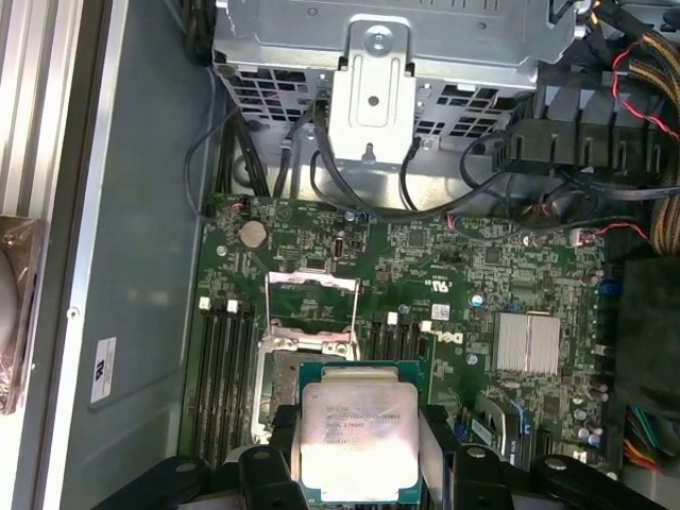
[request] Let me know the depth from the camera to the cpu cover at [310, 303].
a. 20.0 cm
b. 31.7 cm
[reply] b
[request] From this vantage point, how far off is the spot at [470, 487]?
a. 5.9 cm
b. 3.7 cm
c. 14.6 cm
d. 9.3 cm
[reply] d
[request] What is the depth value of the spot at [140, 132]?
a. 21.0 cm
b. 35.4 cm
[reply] a
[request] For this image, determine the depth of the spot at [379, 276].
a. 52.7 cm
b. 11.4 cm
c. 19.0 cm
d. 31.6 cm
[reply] d
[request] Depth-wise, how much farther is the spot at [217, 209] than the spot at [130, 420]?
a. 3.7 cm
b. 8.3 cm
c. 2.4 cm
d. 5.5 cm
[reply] b
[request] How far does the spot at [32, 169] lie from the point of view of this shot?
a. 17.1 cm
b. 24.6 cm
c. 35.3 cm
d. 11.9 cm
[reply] c
